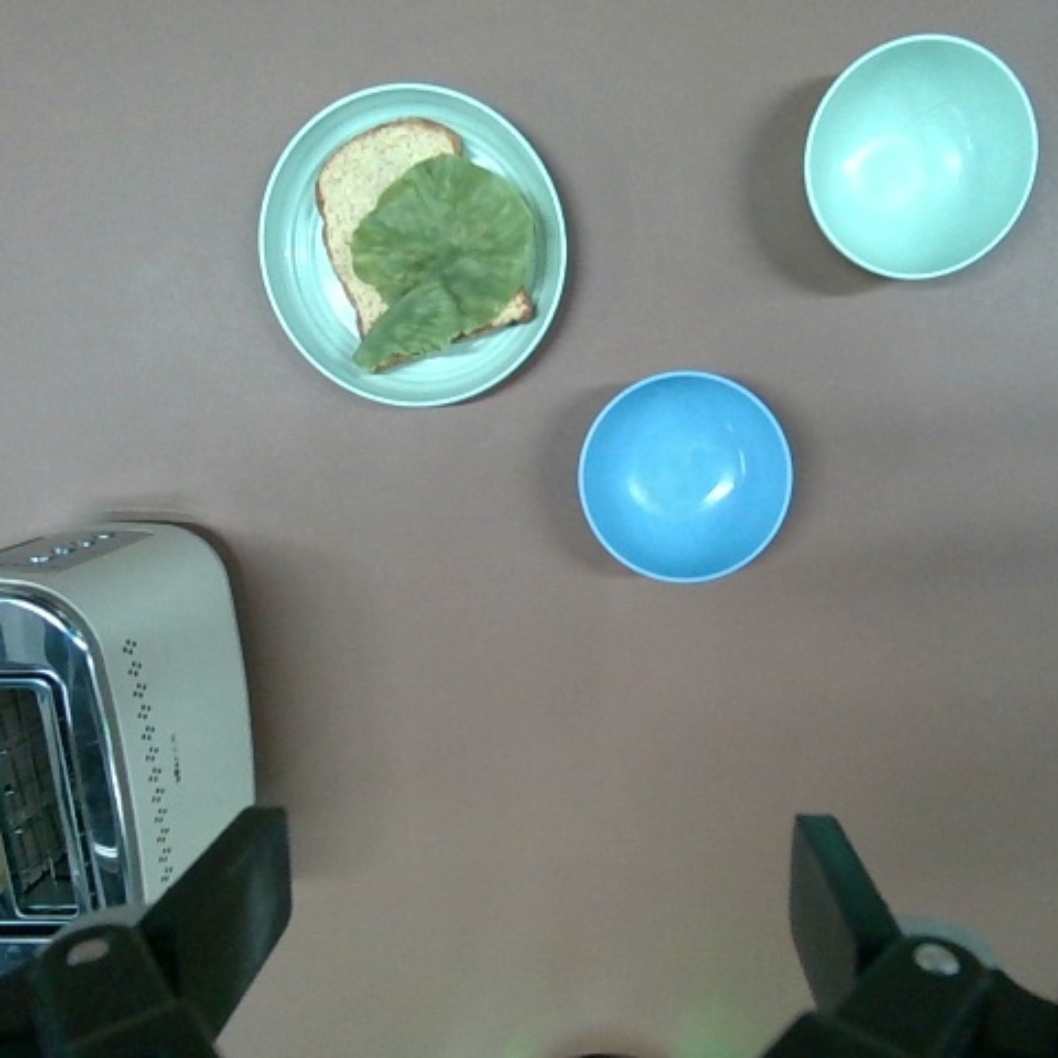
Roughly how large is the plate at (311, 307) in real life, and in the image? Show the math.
Real size: about 20.0 cm
Endpoints: (412, 84), (412, 406)
Size in pixels = 406 - 84 = 322 px
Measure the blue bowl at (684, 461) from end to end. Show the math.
Real size: about 13.6 cm
Endpoints: (578, 476), (792, 476)
Size in pixels = 792 - 578 = 214 px
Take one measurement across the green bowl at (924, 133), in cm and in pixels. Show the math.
Real size: about 13.3 cm
Endpoints: (805, 157), (1037, 157)
Size in pixels = 1037 - 805 = 232 px
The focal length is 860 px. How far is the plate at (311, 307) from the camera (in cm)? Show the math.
Distance = focal length * real size / size in pixels = 860 * 20.0 / 322 = 53.4 cm
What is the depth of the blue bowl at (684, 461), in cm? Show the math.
Distance = focal length * real size / size in pixels = 860 * 13.6 / 214 = 54.7 cm
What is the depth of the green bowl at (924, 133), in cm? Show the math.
Distance = focal length * real size / size in pixels = 860 * 13.3 / 232 = 49.3 cm
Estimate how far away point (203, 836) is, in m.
0.560
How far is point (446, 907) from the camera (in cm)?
67.8
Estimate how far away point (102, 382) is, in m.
0.596
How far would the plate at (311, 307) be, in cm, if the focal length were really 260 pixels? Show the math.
Distance = focal length * real size / size in pixels = 260 * 20.0 / 322 = 16.1 cm
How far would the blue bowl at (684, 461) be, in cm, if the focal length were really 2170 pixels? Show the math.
Distance = focal length * real size / size in pixels = 2170 * 13.6 / 214 = 137.9 cm
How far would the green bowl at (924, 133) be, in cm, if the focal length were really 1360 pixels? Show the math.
Distance = focal length * real size / size in pixels = 1360 * 13.3 / 232 = 78.0 cm
